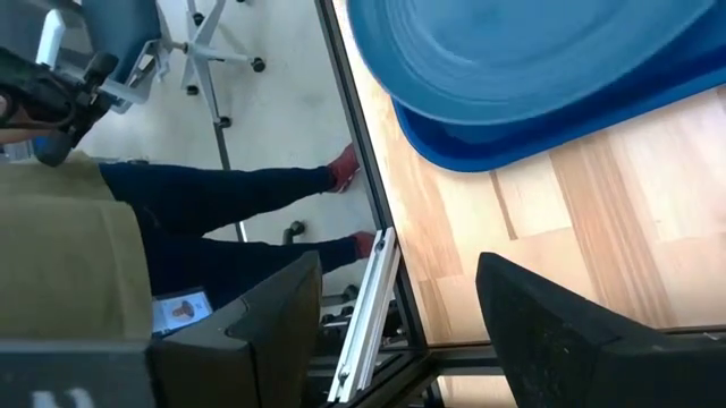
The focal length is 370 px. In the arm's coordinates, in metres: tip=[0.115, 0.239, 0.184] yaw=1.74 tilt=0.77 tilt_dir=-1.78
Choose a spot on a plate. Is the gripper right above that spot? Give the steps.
Plate: at (480, 61)
Spot straight below the gripper: (573, 214)
Offset right in the picture ≈ -0.069 m
Offset up in the picture ≈ 0.113 m
Picture right, in the arm's axes = (cos(yaw), sin(yaw)) = (cos(1.74), sin(1.74)) = (-0.168, 0.986)
Picture up, in the arm's axes = (-sin(yaw), cos(yaw)) = (-0.986, -0.168)
Move = offset right × picture right + offset up × picture up = -0.069 × (-0.168, 0.986) + 0.113 × (-0.986, -0.168) = (-0.100, -0.087) m
Target = tip + move = (0.115, 0.239) + (-0.100, -0.087) = (0.015, 0.152) m
Length of the move = √((-0.100)² + (-0.087)²) = 0.133 m
Lined up (within 0.02 m)? 0.133 ≥ 0.02, so no
